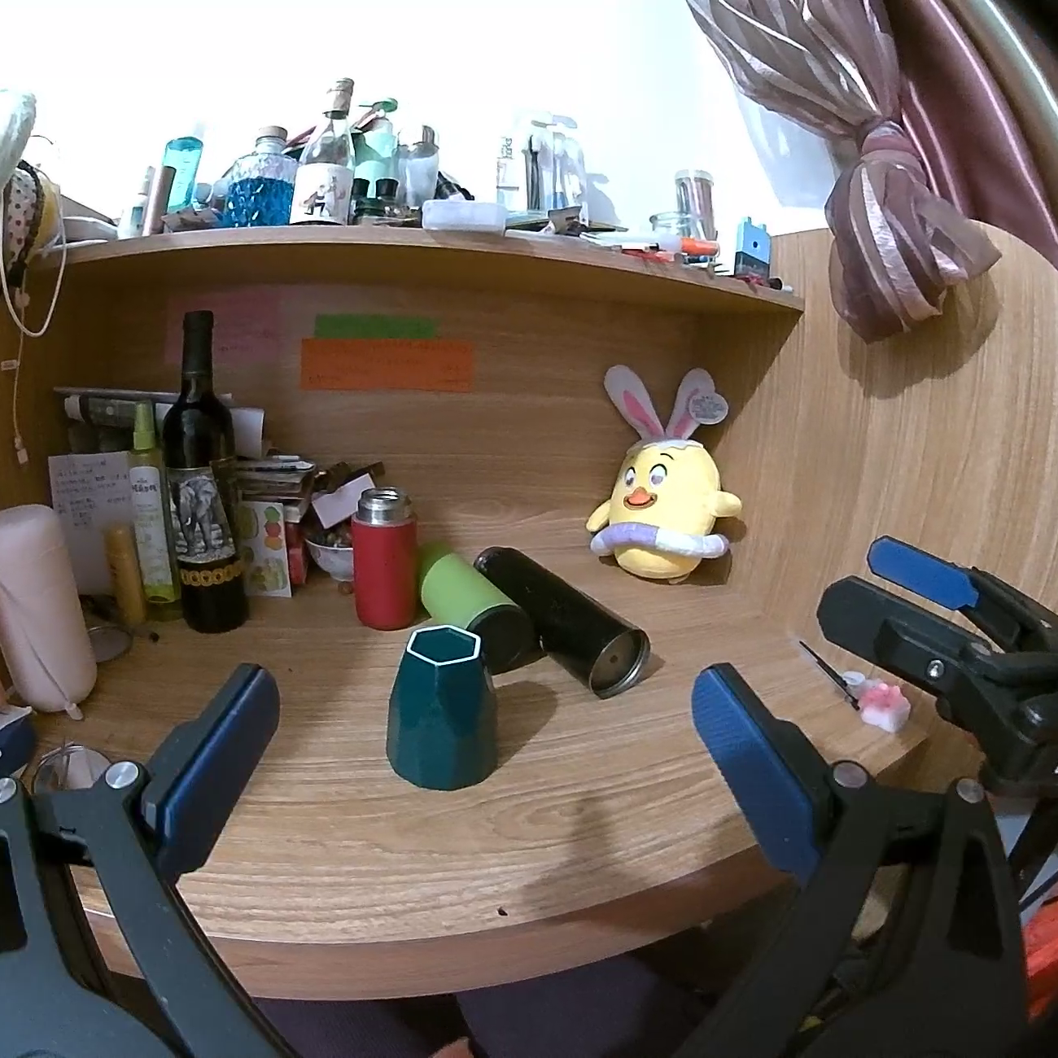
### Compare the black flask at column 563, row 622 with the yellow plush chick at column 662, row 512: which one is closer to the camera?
the black flask

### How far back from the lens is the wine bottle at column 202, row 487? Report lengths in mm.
about 381 millimeters

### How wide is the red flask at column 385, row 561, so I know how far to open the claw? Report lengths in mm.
about 59 millimeters

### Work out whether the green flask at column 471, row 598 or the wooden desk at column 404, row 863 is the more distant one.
the green flask

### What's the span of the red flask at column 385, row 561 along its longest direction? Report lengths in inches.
about 5.4 inches

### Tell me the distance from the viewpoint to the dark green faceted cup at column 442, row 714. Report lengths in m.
about 0.272 meters

